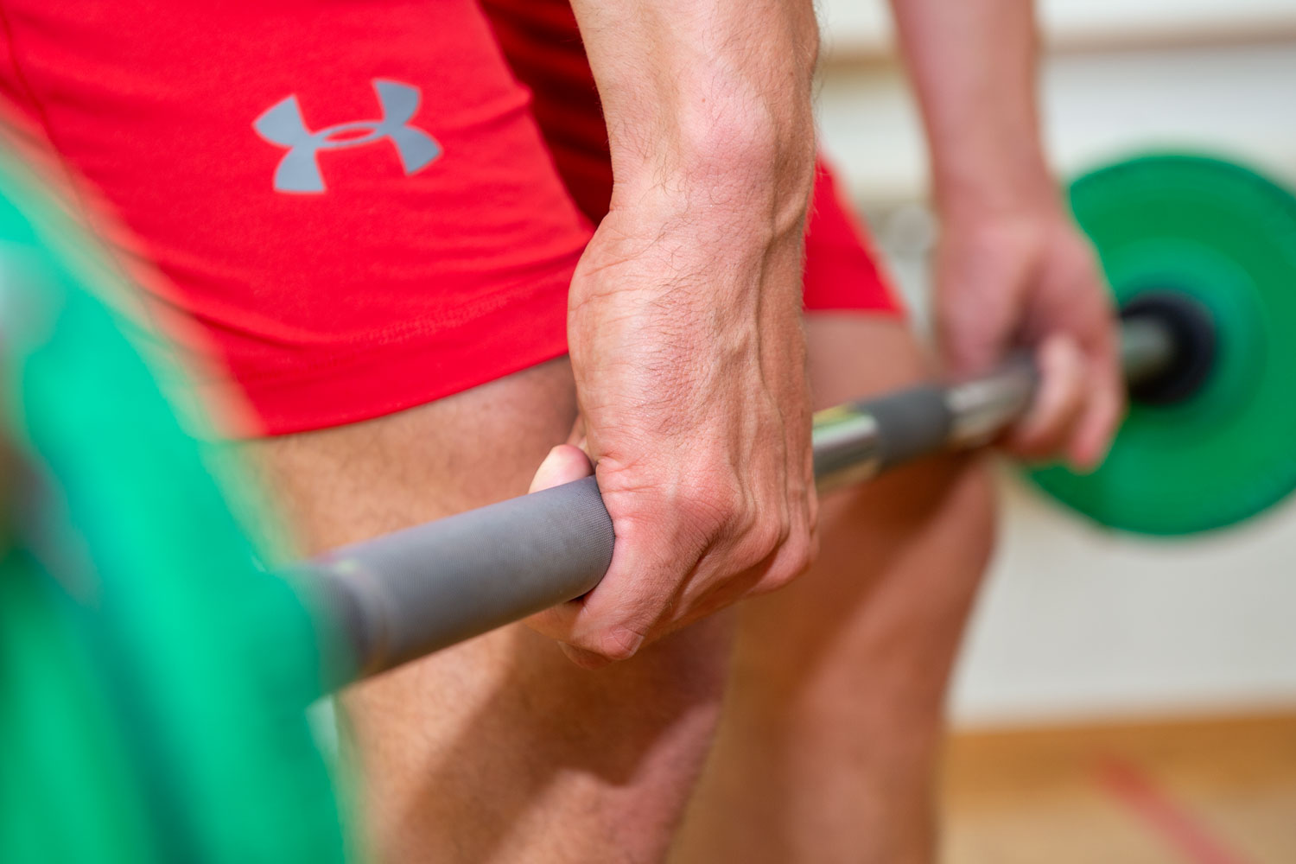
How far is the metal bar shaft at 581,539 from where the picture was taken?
about 71.8 centimetres

